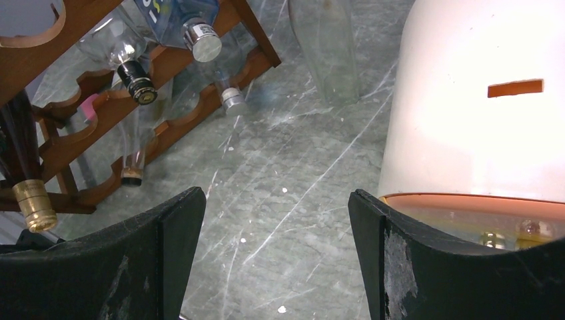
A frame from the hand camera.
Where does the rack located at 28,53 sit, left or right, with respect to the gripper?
left

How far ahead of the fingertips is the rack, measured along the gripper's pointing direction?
~0.160 m

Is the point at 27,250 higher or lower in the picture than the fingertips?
lower

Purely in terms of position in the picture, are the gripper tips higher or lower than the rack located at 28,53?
lower

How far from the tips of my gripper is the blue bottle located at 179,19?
~0.242 m

